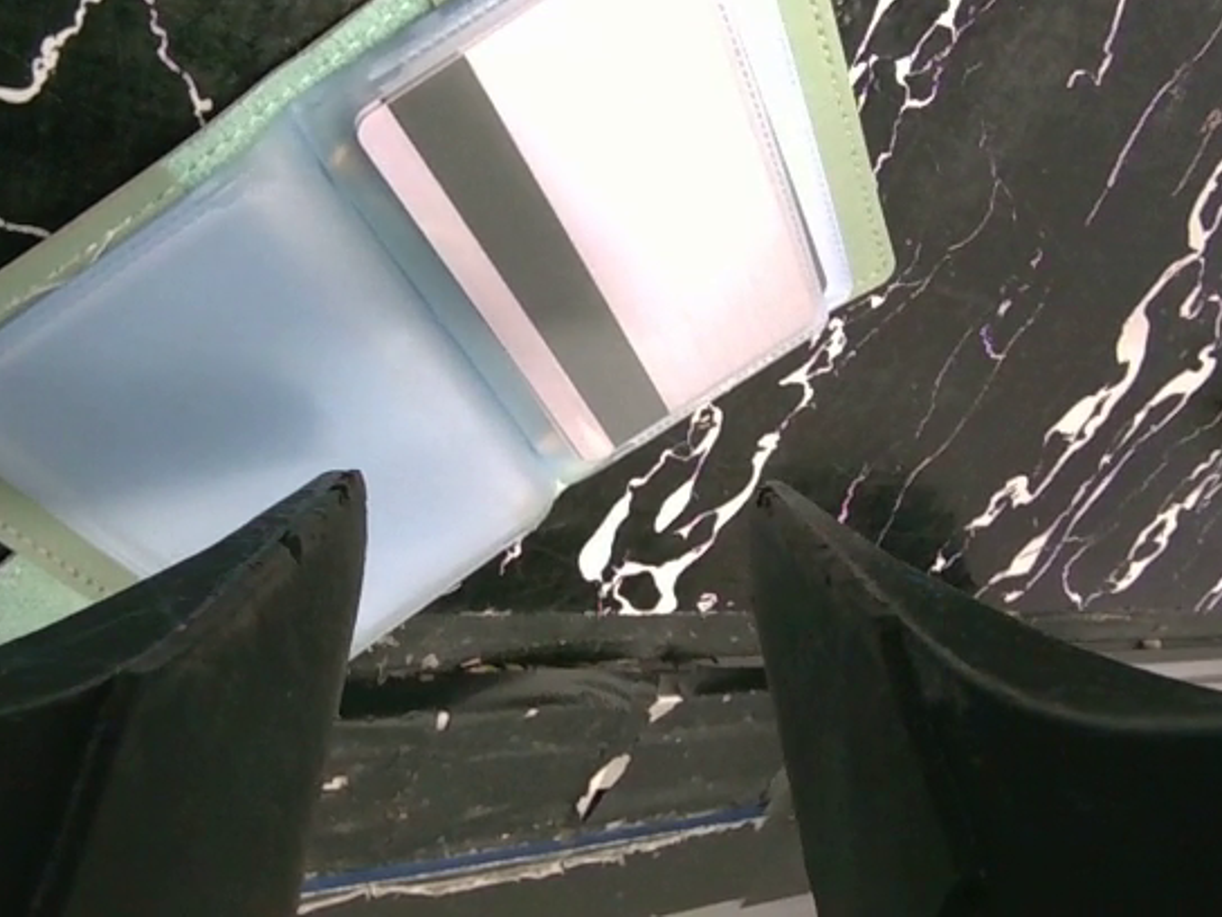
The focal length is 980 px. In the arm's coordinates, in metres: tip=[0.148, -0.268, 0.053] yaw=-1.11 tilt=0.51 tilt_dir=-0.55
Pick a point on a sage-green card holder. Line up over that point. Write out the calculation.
Sage-green card holder: pixel (522, 219)
Going straight down, the gripper lands at: (478, 395)
Error right in the image ≈ 0.008 m
Error up in the image ≈ 0.033 m
Image right, in the arm's axes = (cos(yaw), sin(yaw)) = (cos(-1.11), sin(-1.11)) = (0.445, -0.896)
Image up, in the arm's axes = (-sin(yaw), cos(yaw)) = (0.896, 0.445)
Move = error right × image right + error up × image up = 0.008 × (0.445, -0.896) + 0.033 × (0.896, 0.445) = (0.033, 0.008) m
Goal = tip + move = (0.148, -0.268) + (0.033, 0.008) = (0.181, -0.260) m
Distance to move = √(0.033² + 0.008²) = 0.034 m
Lined up already (within 0.02 m)? 0.034 ≥ 0.02, so no
